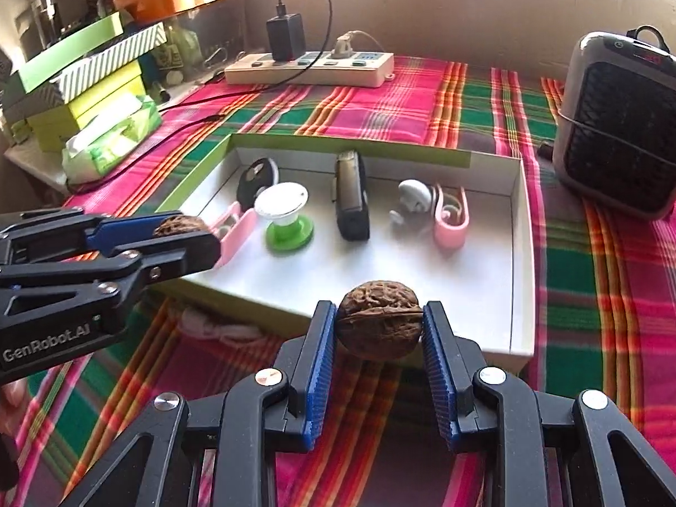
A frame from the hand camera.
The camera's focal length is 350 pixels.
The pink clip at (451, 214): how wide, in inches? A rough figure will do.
1

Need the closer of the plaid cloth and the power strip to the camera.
plaid cloth

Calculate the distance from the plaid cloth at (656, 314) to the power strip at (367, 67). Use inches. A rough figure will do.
16

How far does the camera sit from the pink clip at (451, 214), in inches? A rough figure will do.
9

